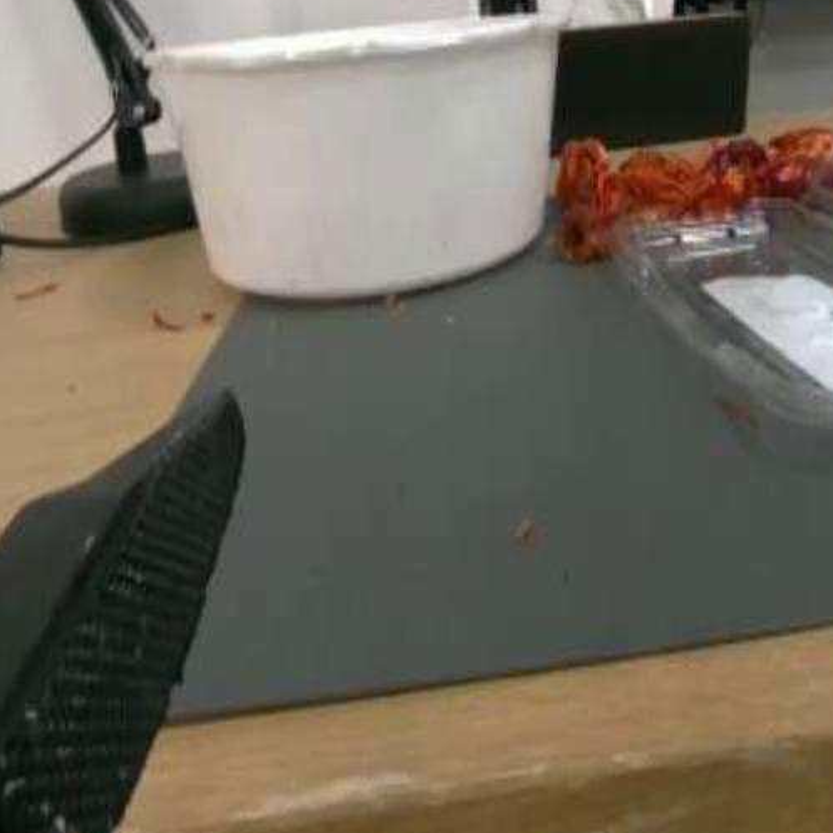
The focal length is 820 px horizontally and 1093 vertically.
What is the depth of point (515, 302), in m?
0.384
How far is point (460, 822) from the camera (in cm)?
15.6
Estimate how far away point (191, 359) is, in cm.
36.0
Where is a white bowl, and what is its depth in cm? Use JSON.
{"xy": [366, 160], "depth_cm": 37.2}
